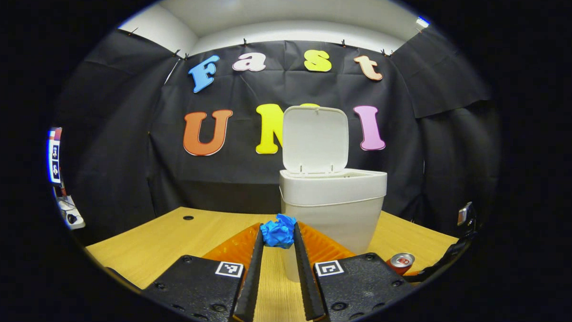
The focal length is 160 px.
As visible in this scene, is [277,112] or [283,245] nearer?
[283,245]

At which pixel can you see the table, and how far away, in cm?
(177, 238), 36.4 cm

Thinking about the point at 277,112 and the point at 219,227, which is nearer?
the point at 219,227

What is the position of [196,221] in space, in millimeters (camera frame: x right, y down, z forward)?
(-393, 310, 541)

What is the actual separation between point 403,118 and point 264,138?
2.886 ft

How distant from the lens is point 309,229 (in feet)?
0.427

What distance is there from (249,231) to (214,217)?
641mm

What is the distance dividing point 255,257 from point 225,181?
0.733 metres

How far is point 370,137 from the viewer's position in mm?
737

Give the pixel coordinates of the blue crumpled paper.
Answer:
(278, 228)

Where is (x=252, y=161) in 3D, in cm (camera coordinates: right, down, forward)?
(-17.6, 0.3, 77.9)

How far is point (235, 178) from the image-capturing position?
758mm

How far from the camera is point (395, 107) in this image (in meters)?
0.721

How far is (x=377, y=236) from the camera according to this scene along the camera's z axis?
407 mm

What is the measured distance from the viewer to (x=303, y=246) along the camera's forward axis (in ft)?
0.323

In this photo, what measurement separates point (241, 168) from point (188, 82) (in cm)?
79.2

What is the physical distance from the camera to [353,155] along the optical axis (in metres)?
0.758

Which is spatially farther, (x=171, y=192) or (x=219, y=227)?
(x=171, y=192)

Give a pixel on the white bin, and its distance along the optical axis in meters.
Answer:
[333,209], 0.212 meters

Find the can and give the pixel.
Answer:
(401, 262)

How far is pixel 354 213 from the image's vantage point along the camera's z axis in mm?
218
